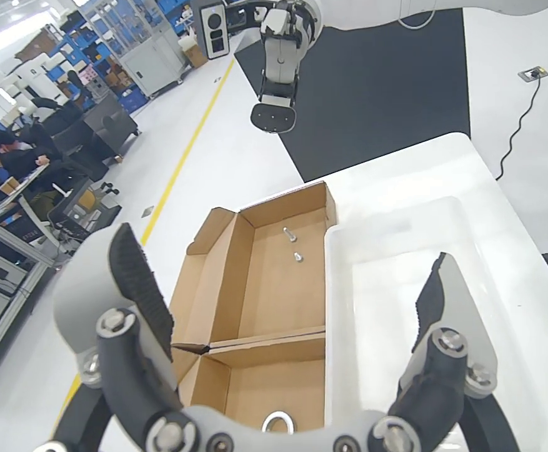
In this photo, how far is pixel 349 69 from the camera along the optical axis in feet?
3.50

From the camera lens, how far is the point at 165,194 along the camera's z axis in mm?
2848

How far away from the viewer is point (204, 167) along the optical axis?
2.84 m

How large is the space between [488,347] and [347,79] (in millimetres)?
1177

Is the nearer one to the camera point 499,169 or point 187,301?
point 187,301

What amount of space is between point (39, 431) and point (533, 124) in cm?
317.3

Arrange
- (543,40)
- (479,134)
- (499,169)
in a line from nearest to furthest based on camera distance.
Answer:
(499,169)
(479,134)
(543,40)

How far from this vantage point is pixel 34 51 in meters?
5.24

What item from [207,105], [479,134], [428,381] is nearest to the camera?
[428,381]

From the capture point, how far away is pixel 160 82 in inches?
209.46

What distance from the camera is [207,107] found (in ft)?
13.06

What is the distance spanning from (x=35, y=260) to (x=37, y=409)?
5.085 ft

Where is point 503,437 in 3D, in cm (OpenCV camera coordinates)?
(5.4, 5.0, 6.3)

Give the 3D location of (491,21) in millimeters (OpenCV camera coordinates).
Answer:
(1670, -1580, 2192)

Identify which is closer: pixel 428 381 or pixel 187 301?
pixel 428 381

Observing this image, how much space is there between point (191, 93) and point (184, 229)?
3.41 m

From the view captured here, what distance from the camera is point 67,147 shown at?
12.609 feet

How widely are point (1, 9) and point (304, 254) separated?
26.998ft

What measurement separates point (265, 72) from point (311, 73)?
0.79m

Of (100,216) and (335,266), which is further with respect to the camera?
(100,216)

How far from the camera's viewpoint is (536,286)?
1.199 feet

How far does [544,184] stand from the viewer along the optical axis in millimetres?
1172

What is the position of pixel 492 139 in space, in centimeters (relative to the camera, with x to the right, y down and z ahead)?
(110.5, -44.2, 146.1)
